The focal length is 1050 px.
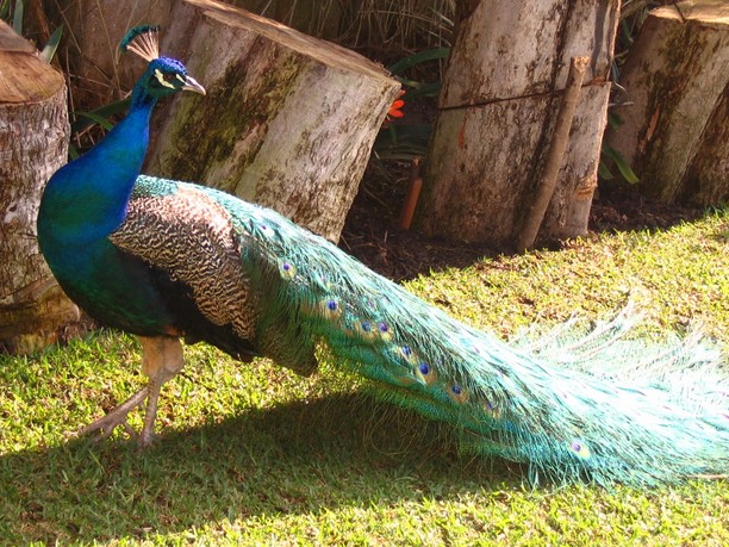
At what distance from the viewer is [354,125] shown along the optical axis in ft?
14.9

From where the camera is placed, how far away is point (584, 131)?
17.5ft

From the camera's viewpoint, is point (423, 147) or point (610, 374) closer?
point (610, 374)

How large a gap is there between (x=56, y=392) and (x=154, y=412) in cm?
54

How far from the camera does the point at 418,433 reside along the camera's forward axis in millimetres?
3644

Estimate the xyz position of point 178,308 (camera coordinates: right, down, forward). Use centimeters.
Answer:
(-59, 11, 335)

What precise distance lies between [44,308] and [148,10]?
7.05ft

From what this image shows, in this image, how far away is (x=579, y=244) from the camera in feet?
18.2

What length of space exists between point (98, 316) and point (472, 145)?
249 centimetres

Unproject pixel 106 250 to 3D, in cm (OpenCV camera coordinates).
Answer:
(-78, -7, 320)

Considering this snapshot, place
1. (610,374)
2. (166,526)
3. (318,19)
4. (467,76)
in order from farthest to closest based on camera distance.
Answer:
(318,19) → (467,76) → (610,374) → (166,526)

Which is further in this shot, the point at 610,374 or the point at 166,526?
the point at 610,374

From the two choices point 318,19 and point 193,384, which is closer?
point 193,384

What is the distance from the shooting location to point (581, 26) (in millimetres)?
5137

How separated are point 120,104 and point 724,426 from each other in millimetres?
3003

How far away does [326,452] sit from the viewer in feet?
12.0

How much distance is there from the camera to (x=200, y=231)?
337 cm

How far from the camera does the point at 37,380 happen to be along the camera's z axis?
3.94 metres

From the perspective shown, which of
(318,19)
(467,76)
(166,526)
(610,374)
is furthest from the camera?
(318,19)

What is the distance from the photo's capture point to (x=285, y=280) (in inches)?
135

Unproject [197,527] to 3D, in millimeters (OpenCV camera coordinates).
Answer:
(-508, 770, 3207)

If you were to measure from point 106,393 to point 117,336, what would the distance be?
42 centimetres

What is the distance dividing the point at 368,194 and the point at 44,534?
3085 millimetres
